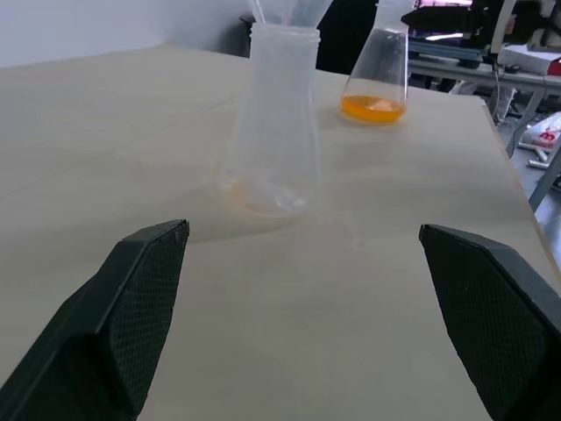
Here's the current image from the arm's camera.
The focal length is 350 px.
<question>how wide the orange liquid @ (366, 109) is? In cm, please. Number only.</question>
<answer>3.3</answer>
<question>What's the depth to the orange liquid @ (366, 109)? In cm, please. Number only.</question>
<answer>45.6</answer>
<question>What's the overall length of the orange liquid @ (366, 109)? In cm, please. Number only.</question>
<answer>8.2</answer>
